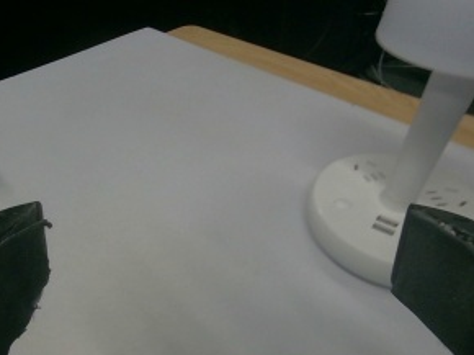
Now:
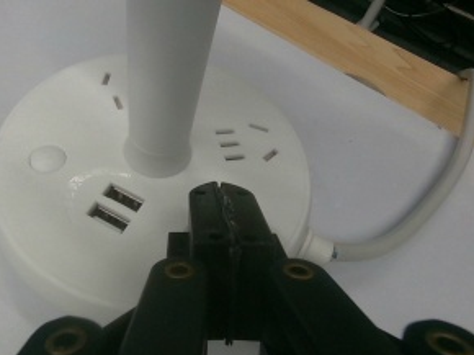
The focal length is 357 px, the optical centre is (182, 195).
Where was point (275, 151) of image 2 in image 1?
[465, 201]
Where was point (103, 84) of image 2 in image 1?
[355, 170]
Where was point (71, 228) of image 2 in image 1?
[366, 233]
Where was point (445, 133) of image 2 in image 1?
out of view
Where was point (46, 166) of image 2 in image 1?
[343, 206]
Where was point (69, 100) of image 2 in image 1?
[341, 177]
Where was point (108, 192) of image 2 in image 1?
[378, 218]
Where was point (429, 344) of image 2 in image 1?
on the gripper
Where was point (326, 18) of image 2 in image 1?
[470, 121]
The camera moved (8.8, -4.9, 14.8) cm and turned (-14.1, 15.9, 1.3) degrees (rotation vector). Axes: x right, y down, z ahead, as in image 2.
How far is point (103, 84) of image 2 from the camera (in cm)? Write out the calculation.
Match in image 1: (355, 170)
Lens distortion: small
Corrected for the turn = (355, 170) rotated by (14.1, -15.9, -1.3) degrees = (248, 81)
Disparity in x = 248 − 103 = 145 px
Pixels from centre = 248 − 182 = 66 px
Depth = (focal length × move right − pixels from centre × move ahead) ÷ disparity = (357 × 8.8 − 66 × 14.8) ÷ 145 = (3141.6 − 976.8) ÷ 145 = 2164.8 ÷ 145 = 14.9 cm
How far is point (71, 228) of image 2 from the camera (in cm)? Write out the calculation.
Match in image 1: (366, 233)
Lens distortion: small
Corrected for the turn = (366, 233) rotated by (14.1, -15.9, -1.3) degrees = (254, 142)
Disparity in x = 254 − 71 = 183 px
Pixels from centre = 254 − 182 = 72 px
Depth = (focal length × move right − pixels from centre × move ahead) ÷ disparity = (357 × 8.8 − 72 × 14.8) ÷ 183 = (3141.6 − 1065.6) ÷ 183 = 2076 ÷ 183 = 11.3 cm
